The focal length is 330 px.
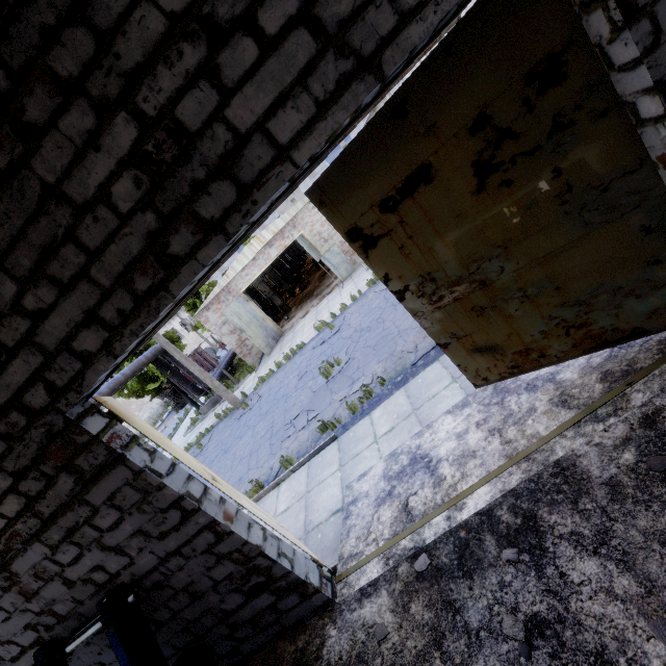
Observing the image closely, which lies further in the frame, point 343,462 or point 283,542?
point 343,462

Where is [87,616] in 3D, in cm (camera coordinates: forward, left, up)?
(420, 309, -358)

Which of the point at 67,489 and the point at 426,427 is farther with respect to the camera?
the point at 426,427

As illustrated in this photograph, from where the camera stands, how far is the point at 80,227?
105 inches

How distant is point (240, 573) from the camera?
13.3 ft

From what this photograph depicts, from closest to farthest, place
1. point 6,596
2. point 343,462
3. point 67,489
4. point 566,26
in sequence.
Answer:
point 566,26
point 67,489
point 6,596
point 343,462

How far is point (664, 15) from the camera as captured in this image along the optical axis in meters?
2.33

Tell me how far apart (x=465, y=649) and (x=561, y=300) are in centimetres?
369

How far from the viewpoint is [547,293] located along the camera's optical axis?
12.9 ft

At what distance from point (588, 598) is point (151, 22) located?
5340 millimetres

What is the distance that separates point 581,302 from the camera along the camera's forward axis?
12.7 feet

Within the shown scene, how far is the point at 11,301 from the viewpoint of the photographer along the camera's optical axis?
2844 mm

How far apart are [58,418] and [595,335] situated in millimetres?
5971

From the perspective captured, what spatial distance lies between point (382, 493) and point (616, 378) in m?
3.57

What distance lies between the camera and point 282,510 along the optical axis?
7.45 m

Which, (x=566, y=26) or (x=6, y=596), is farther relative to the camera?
(x=6, y=596)

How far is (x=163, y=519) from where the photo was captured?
3.71 meters

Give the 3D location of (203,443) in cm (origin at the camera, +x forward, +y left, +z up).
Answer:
(1691, 658, -563)

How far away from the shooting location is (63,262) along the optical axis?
2752 millimetres

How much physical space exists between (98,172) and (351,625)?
5.26 m

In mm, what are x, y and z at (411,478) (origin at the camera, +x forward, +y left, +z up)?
(5133, -1211, -2238)

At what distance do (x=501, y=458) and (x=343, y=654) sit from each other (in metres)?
2.86

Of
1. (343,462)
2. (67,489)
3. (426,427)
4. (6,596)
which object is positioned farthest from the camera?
(343,462)
